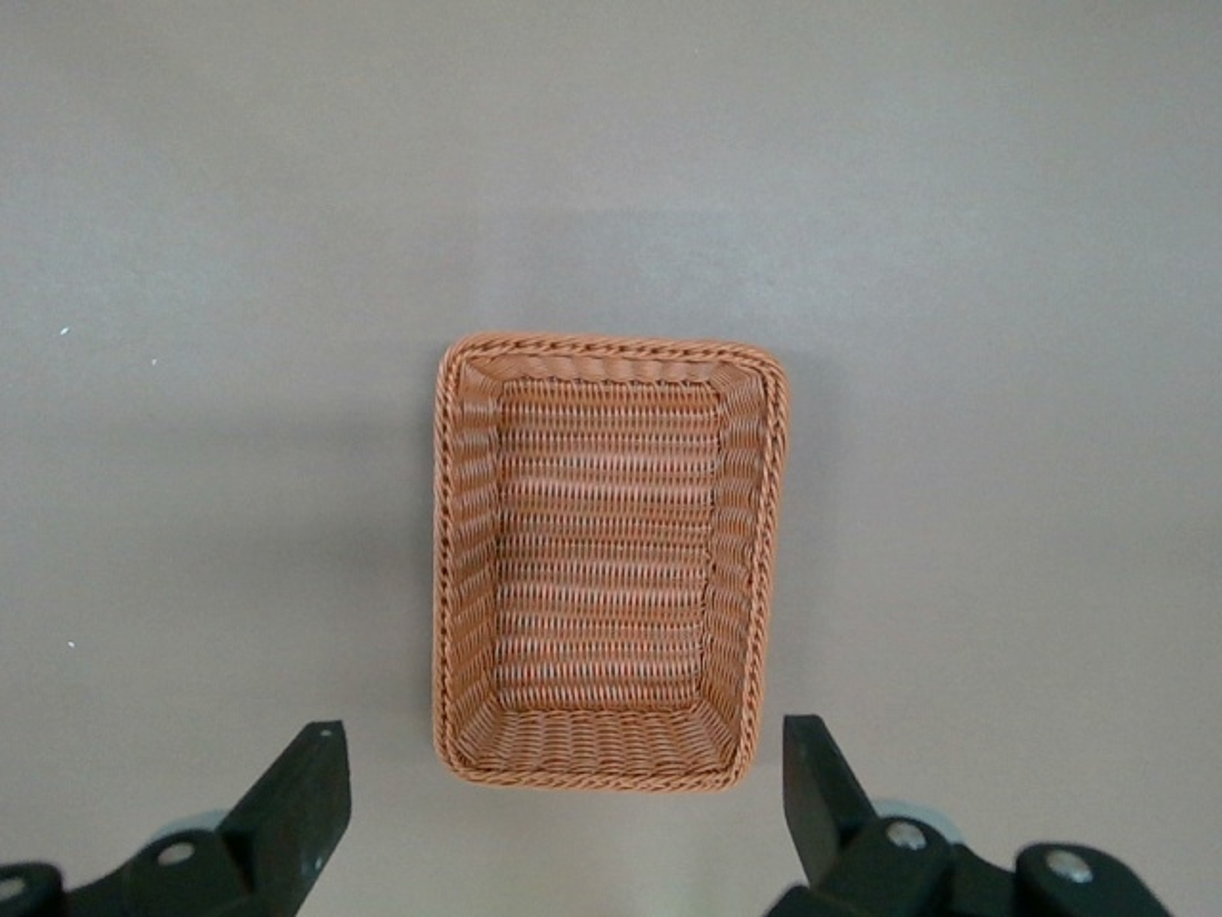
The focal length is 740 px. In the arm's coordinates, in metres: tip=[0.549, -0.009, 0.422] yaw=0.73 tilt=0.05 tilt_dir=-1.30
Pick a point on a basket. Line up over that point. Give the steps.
Basket: at (608, 482)
Where the gripper would land: (607, 453)
Gap right in the image ~ 0.001 m
Gap up in the image ~ -0.022 m
Image right, in the arm's axes = (cos(yaw), sin(yaw)) = (cos(0.73), sin(0.73)) = (0.745, 0.667)
Image up, in the arm's axes = (-sin(yaw), cos(yaw)) = (-0.667, 0.745)
Move = gap right * image right + gap up * image up = 0.001 * (0.745, 0.667) + (-0.022) * (-0.667, 0.745) = (0.015, -0.016) m
Target = tip + move = (0.549, -0.009) + (0.015, -0.016) = (0.564, -0.025) m
Distance to move = sqrt(0.015**2 + (-0.016)**2) = 0.022 m
Lined up before the move (within 0.02 m)? 0.022 >= 0.02, so no
